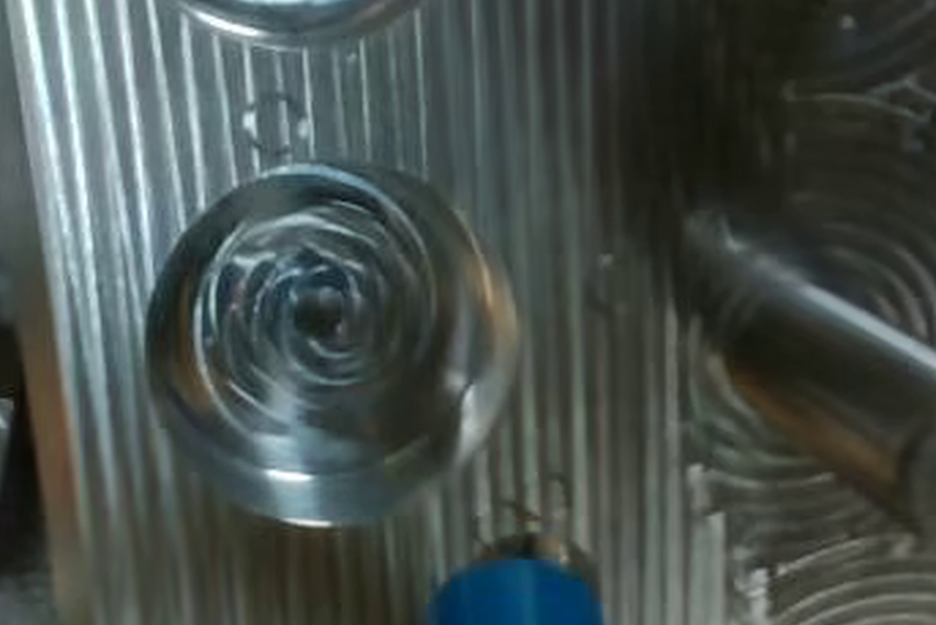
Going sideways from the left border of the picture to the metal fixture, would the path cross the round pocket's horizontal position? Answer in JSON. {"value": "no"}
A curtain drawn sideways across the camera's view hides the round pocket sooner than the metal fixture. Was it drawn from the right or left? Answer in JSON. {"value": "right"}
